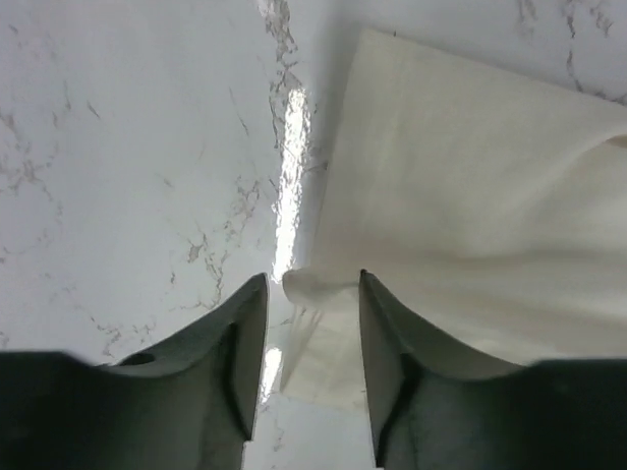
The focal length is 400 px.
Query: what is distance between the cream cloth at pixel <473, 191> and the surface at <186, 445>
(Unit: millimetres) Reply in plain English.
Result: The distance of the cream cloth at pixel <473, 191> from the surface at <186, 445> is about 146 mm.
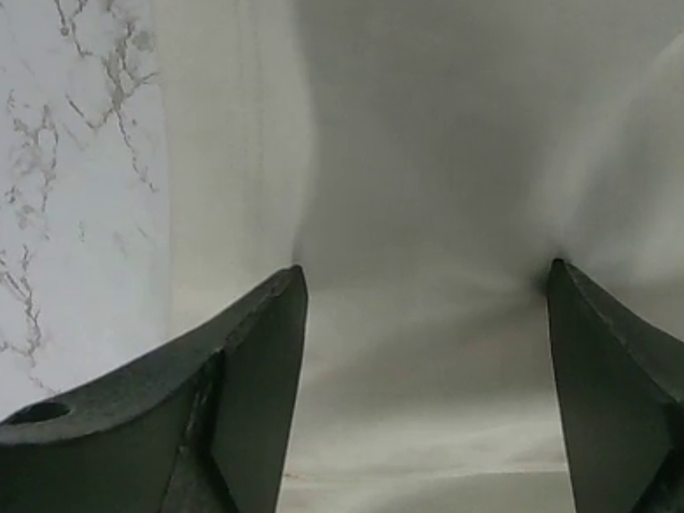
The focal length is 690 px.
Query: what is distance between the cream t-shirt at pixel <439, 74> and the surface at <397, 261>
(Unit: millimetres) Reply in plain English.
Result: The distance of the cream t-shirt at pixel <439, 74> from the surface at <397, 261> is about 43 mm.
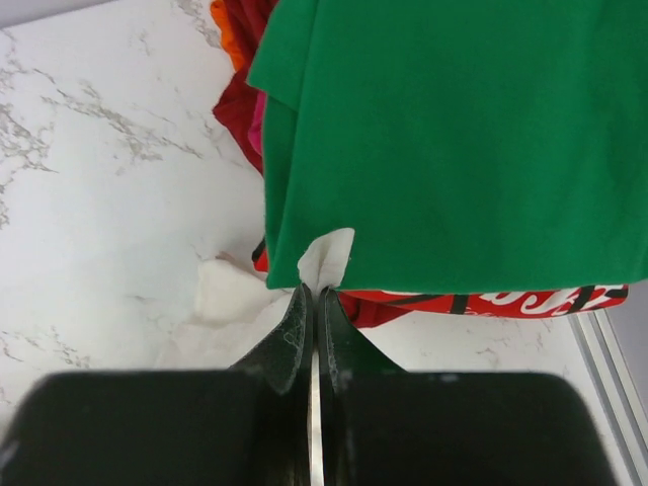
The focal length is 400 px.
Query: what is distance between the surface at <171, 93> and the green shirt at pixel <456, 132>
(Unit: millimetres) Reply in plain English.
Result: The distance of the surface at <171, 93> from the green shirt at pixel <456, 132> is about 223 mm.
